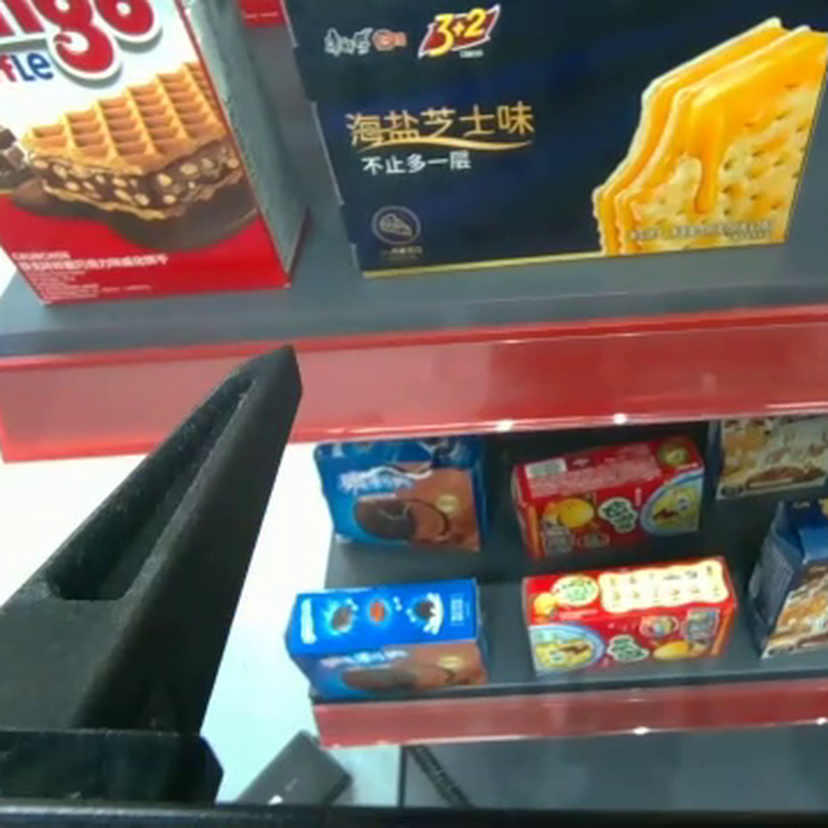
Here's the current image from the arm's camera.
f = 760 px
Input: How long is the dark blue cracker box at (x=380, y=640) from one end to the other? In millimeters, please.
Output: 124
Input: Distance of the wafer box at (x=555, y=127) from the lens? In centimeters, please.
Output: 22.6
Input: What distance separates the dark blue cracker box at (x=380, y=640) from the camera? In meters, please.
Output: 0.491
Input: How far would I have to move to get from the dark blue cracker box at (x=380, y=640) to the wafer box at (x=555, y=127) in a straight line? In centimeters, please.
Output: 36.5
